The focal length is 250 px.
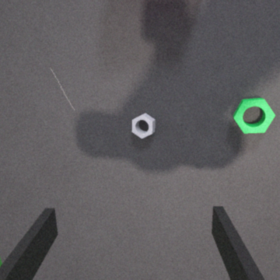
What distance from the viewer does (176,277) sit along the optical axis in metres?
0.265

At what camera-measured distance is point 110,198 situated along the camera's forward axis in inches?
10.49

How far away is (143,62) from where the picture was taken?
221 millimetres

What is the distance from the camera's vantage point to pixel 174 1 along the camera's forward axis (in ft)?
0.662

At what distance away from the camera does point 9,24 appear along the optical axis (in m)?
0.253

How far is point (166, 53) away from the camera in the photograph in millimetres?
213

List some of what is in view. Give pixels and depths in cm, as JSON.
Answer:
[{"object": "nut", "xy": [137, 126], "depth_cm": 23.2}]

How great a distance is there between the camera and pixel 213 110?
213mm

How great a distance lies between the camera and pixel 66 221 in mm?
293

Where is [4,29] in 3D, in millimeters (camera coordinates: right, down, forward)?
(-137, -113, 256)

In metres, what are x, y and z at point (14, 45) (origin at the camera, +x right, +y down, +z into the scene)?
(-0.129, -0.097, 0.257)
